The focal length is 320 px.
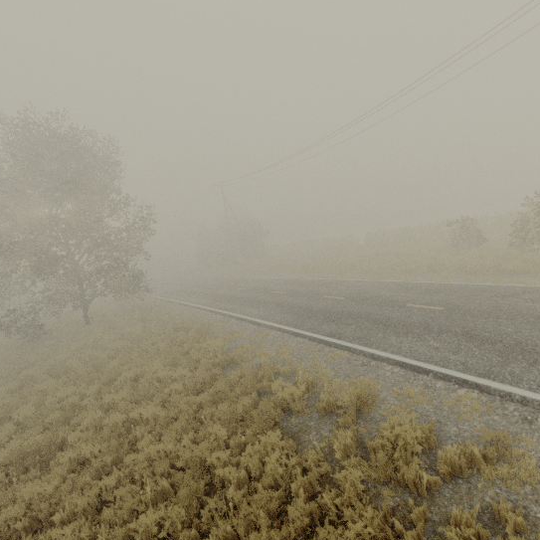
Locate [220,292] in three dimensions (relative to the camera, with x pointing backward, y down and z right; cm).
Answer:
(-2508, 176, -379)

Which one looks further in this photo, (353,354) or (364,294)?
(364,294)

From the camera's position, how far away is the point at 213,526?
5381 millimetres

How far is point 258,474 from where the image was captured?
20.2 ft

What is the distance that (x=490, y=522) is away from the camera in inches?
164

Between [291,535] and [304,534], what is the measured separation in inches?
29.7

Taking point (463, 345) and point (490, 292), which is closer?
point (463, 345)

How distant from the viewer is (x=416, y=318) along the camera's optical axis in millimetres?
10795

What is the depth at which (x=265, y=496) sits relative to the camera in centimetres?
538

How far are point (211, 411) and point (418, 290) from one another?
33.4 ft

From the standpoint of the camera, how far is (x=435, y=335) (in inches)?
365

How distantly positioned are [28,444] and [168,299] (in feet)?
66.3

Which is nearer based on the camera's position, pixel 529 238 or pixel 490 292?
pixel 490 292

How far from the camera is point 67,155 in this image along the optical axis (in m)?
20.8

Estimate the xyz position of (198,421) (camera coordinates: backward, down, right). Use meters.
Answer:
(-8.66, 3.97, -1.86)

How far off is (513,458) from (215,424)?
583 centimetres

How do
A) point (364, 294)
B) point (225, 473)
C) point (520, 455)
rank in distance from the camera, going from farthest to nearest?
1. point (364, 294)
2. point (225, 473)
3. point (520, 455)

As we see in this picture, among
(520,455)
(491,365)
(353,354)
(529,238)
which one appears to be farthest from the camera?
(529,238)

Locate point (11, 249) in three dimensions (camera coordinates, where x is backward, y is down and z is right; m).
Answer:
(-17.47, -1.12, -13.51)

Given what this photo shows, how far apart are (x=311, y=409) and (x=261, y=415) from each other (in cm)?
133

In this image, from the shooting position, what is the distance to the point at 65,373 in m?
14.1

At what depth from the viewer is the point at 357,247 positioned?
1335 inches

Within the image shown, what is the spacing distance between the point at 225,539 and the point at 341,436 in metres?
2.48
